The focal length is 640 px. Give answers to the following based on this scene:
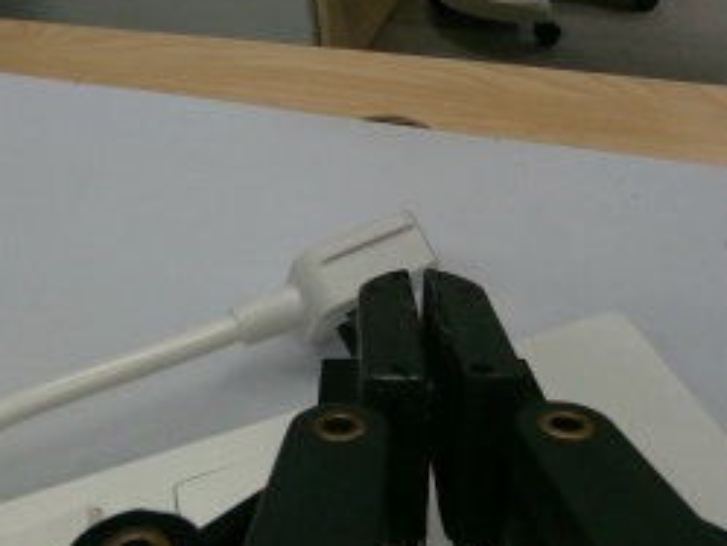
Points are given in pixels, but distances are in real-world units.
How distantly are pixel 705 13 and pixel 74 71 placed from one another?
1825 mm

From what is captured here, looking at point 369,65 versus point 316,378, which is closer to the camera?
point 316,378

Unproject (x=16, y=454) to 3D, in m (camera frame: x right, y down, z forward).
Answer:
(-0.090, 0.047, 0.162)

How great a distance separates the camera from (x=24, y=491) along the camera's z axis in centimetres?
15.3

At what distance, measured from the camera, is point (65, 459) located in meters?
0.159

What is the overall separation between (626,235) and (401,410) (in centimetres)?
15.6

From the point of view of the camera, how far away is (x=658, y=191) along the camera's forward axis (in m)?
0.219

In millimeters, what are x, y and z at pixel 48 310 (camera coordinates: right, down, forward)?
(-99, 12, 198)

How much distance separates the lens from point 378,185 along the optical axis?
0.232 meters

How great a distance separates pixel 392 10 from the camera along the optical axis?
5.884 ft

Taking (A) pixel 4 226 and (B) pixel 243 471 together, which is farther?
(A) pixel 4 226

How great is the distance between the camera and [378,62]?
1.138ft

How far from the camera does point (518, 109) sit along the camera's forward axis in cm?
30.2

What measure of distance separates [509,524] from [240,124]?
22.8 centimetres

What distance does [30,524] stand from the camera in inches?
4.78

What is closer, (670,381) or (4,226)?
(670,381)

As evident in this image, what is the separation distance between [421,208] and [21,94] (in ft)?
0.694

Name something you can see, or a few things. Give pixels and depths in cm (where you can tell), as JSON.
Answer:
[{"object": "plug", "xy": [363, 264]}, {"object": "strip", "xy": [605, 372], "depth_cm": 13.8}]
